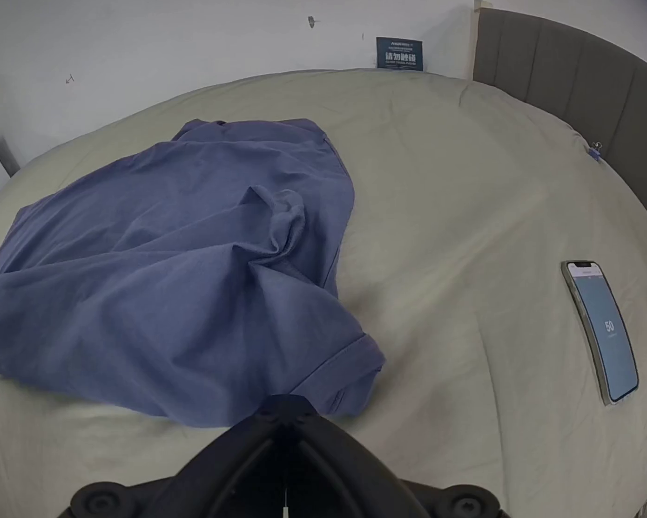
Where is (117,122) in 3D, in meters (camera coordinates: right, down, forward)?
(-0.713, -0.518, 0.672)

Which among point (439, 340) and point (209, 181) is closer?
point (439, 340)

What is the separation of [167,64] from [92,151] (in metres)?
0.479

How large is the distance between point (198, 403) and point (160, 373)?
0.032 meters

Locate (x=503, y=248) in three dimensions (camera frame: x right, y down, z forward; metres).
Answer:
(0.163, -0.013, 0.206)

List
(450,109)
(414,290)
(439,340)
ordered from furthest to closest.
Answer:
(450,109), (414,290), (439,340)

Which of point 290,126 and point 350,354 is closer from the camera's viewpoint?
point 350,354

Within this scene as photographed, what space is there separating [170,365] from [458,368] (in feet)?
0.588

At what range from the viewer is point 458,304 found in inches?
6.82

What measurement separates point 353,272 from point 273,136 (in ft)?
0.674

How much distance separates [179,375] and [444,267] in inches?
7.85

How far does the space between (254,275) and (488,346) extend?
0.165 m

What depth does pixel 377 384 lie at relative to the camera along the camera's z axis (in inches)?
5.52

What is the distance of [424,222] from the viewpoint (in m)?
0.225

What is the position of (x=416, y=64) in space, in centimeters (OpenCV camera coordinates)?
(36.6, -72.5, 79.1)

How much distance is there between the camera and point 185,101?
0.605m

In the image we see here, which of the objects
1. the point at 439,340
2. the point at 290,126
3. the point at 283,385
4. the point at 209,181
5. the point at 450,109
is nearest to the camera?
the point at 283,385

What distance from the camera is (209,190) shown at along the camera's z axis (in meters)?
0.249

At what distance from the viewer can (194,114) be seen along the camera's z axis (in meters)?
0.482

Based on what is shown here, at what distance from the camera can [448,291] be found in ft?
0.592

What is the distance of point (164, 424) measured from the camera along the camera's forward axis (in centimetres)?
12.0

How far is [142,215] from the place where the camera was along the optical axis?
232mm
